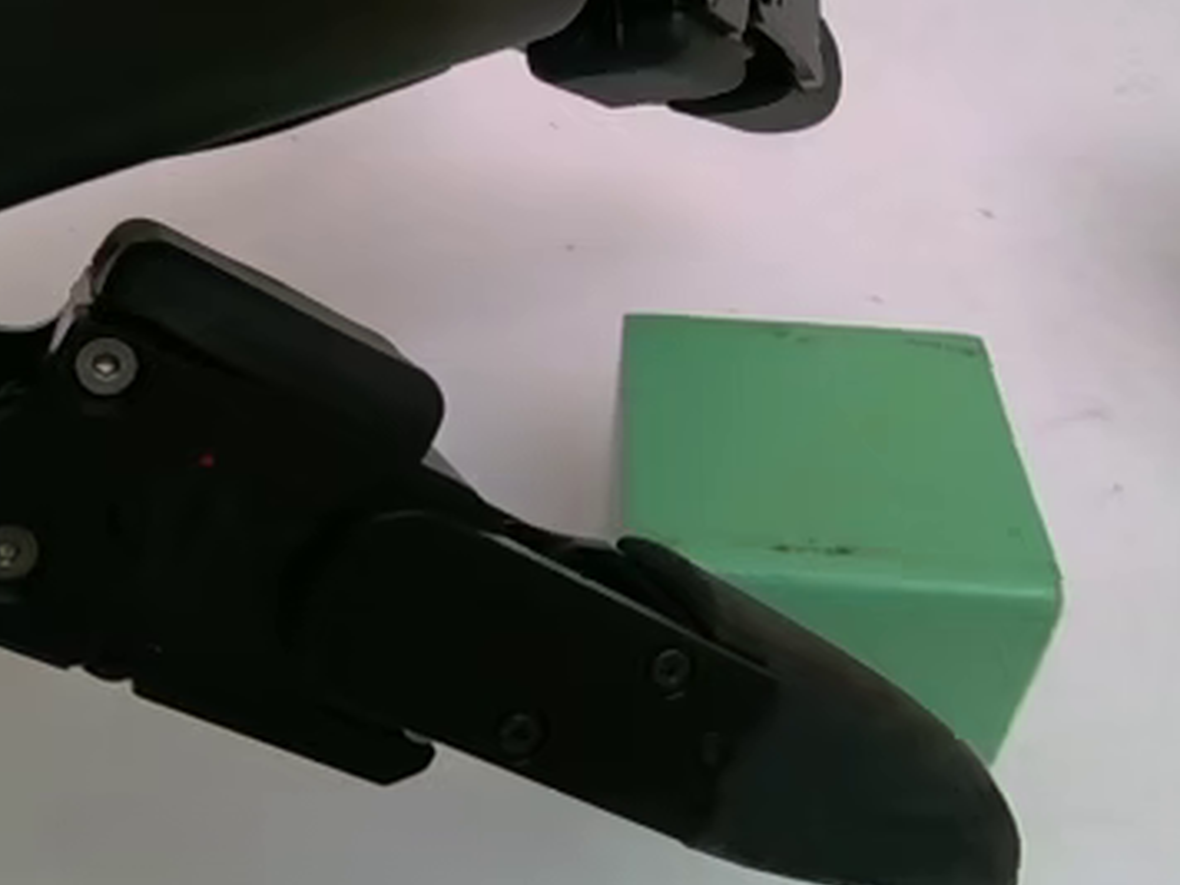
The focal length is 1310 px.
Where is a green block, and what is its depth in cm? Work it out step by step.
Location: (833, 465)
Edges: (629, 324), (1059, 599)
Size in the image = √((1059 - 629)² + (599 - 324)²) = 510 px
Actual size ≈ 6.0 cm
Depth = focal length · actual size / size in the image = 1310 · 6.0 / 510 = 15.4 cm
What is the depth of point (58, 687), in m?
0.18
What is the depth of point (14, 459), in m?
0.08
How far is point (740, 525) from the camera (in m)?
0.14
